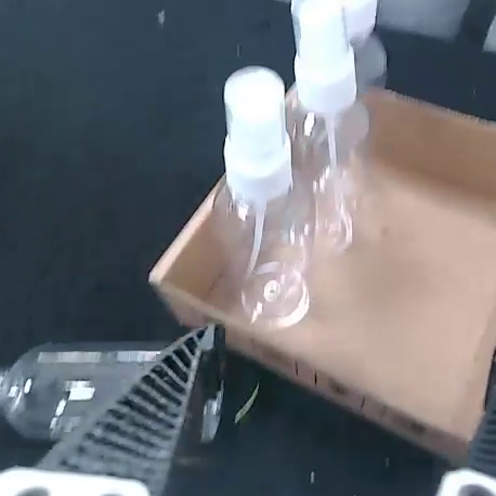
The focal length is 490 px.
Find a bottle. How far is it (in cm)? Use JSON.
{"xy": [261, 209], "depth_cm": 18.8}
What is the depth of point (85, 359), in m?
0.217
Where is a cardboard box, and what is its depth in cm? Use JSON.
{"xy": [446, 275], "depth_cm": 26.4}
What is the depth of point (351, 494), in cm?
21.7
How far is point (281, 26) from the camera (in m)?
0.356
